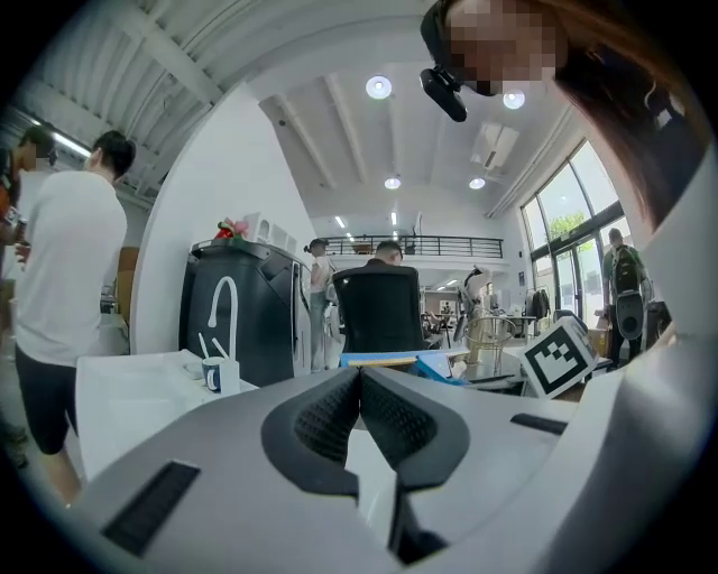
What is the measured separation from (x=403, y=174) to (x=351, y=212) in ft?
8.811

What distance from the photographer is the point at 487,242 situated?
6.140 metres

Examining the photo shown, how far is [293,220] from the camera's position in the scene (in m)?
3.159

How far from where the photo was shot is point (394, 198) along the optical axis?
6.591m

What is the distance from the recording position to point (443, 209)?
6.419m

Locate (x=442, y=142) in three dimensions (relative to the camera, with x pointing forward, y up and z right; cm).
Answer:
(439.0, 480.0, 284.3)

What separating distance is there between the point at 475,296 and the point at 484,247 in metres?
5.246

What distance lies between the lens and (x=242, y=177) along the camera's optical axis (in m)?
1.838

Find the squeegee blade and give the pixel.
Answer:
[386, 362]

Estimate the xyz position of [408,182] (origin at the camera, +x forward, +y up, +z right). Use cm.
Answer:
(648.5, 442.1, 217.7)

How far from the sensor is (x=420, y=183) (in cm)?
645.4

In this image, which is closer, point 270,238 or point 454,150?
point 270,238

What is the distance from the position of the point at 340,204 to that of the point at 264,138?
4980 millimetres

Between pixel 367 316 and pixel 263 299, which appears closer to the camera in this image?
pixel 263 299

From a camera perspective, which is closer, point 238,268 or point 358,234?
point 238,268

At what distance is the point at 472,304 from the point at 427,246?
4568 mm

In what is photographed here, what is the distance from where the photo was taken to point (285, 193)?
2846 millimetres

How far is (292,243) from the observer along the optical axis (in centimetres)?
290.2
